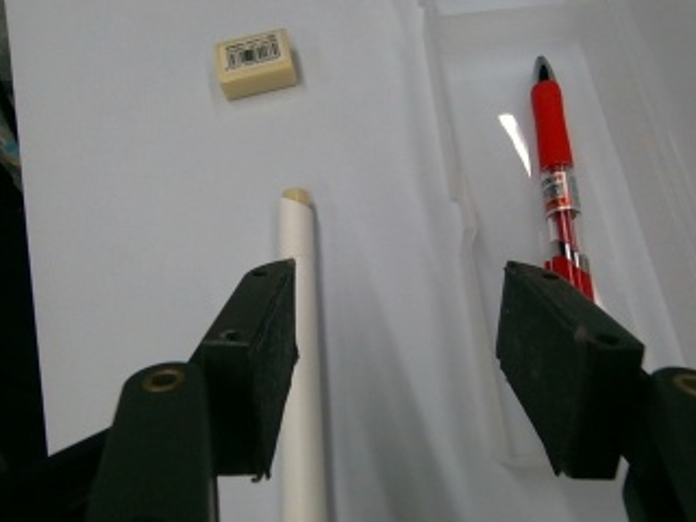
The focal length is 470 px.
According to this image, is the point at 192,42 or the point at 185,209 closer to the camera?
the point at 185,209

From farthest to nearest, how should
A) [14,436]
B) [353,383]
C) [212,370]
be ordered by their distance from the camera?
[14,436]
[353,383]
[212,370]

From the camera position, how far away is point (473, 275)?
0.171 metres

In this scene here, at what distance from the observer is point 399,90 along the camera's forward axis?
20.4 centimetres

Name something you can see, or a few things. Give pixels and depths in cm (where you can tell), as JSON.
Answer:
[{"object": "white stick", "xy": [299, 327]}, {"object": "red pen", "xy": [553, 142], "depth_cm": 17.6}]

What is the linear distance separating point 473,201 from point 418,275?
37 millimetres

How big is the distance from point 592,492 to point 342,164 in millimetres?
143

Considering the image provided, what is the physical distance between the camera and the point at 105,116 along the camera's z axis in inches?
8.37

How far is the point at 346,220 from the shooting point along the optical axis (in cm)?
18.4

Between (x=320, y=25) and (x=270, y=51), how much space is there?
0.035 m

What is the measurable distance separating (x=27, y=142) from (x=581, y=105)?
0.241m

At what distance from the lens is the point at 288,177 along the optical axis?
7.60 inches

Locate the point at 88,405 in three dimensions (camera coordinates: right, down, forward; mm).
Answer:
(-91, 51, 166)

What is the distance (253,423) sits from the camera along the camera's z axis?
0.073 m

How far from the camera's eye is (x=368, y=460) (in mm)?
152

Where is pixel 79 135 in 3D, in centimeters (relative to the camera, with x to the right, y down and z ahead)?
(-11.9, -5.6, 21.0)

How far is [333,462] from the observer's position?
15.3cm

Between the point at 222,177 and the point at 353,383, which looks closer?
the point at 353,383
